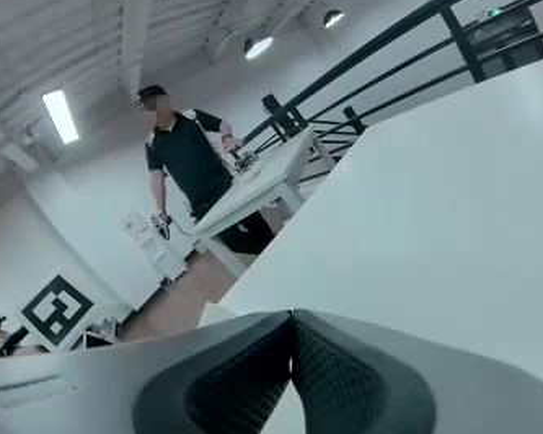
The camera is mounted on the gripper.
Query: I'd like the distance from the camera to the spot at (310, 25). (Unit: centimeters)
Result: 501.8 centimeters
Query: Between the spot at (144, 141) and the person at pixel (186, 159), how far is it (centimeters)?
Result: 282.0 centimeters
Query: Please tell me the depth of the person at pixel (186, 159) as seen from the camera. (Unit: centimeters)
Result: 149.0 centimeters
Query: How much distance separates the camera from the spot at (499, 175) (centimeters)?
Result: 17.4 centimeters
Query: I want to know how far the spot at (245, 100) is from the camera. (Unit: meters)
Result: 4.515 meters
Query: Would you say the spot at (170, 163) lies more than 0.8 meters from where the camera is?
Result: yes
